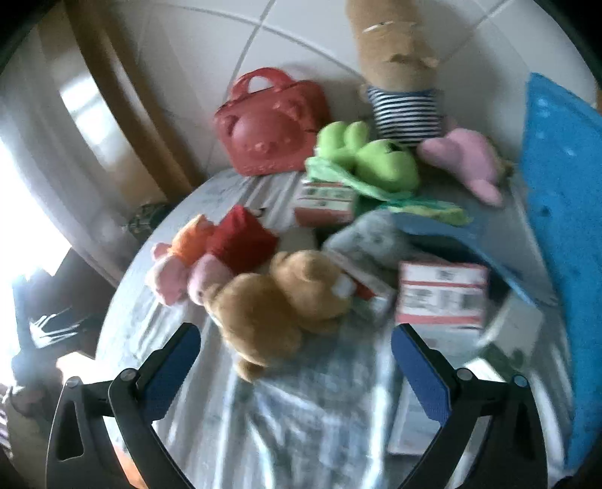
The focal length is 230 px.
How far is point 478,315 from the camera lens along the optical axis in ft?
0.681

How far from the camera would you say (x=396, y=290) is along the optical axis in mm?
259

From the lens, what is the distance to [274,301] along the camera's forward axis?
25.7cm

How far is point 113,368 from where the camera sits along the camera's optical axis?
0.363 metres

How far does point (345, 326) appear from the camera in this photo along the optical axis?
1.002ft

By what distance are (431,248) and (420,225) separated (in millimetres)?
36

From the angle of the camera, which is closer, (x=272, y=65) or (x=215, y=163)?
(x=272, y=65)

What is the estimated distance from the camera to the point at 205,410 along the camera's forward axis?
0.274m

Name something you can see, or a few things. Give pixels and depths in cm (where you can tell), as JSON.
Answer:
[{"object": "blue bin", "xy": [560, 196]}, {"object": "boxes", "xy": [440, 296], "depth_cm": 22.7}, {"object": "brown bear", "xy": [278, 305], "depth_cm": 25.6}]

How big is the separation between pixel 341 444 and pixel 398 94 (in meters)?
0.573

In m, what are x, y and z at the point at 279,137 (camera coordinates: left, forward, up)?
(0.039, 0.487, 0.274)

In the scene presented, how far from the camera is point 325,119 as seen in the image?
469 millimetres

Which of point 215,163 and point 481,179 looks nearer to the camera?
point 481,179

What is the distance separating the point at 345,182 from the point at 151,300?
481 millimetres

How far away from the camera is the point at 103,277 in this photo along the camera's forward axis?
3.824ft

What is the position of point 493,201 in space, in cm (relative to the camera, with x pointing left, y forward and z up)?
(-39.3, 33.0, 11.1)

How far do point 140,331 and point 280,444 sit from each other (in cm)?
37.9

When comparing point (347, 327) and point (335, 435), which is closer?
point (335, 435)
